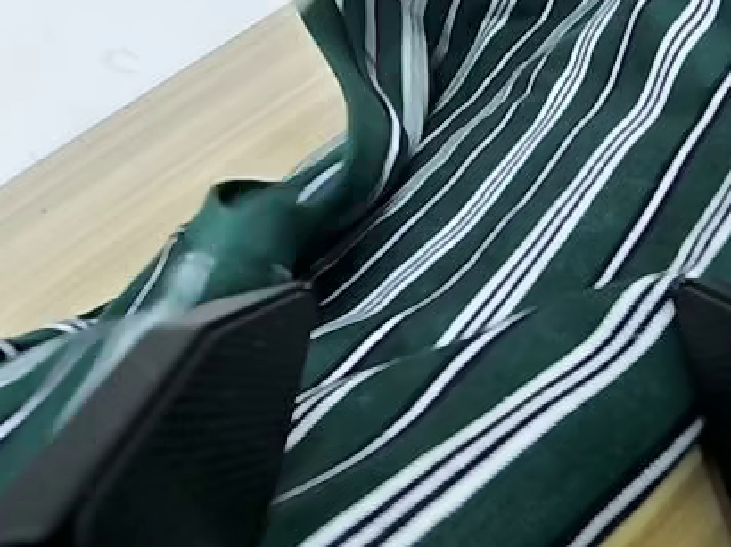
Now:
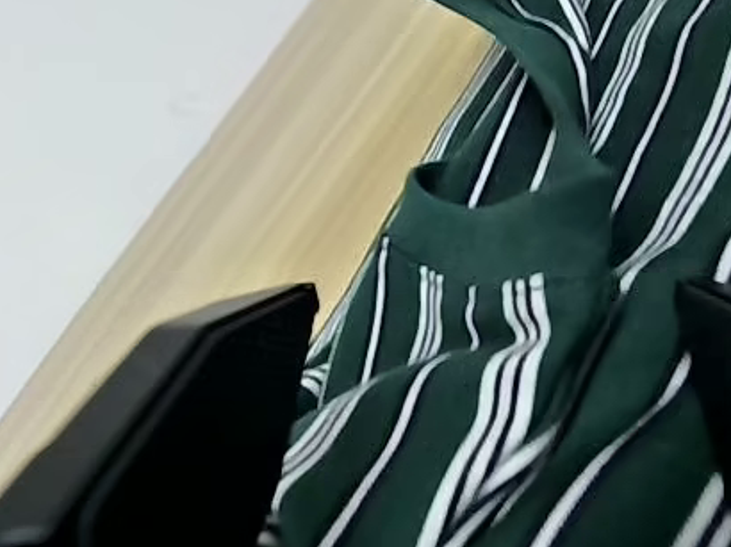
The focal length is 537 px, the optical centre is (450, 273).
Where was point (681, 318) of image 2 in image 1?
on the gripper
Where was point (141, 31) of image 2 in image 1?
out of view
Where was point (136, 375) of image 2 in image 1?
on the gripper
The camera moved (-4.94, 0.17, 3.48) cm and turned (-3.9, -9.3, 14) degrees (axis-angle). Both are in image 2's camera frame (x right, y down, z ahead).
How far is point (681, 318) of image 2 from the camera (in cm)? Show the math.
Same point in image 1: it moves with the camera, so can't triangulate
Depth ≈ 9.2 cm
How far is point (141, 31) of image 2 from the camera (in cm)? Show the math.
Same point in image 1: out of view, so can't triangulate
Depth ≈ 53.1 cm
